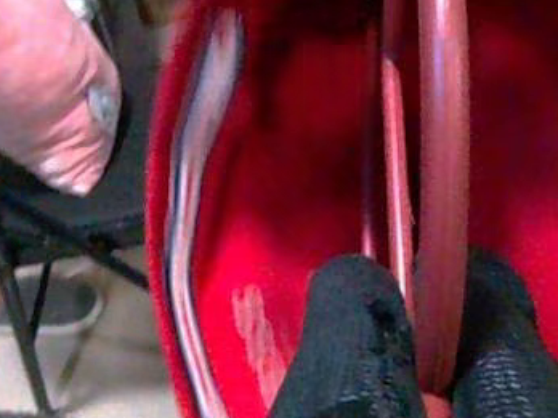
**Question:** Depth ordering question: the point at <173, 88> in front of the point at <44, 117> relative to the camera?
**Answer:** yes

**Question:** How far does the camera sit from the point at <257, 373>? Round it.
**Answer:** 16 cm

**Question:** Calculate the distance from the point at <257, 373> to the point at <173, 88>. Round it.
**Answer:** 7 cm

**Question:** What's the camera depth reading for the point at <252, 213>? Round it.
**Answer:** 17 cm

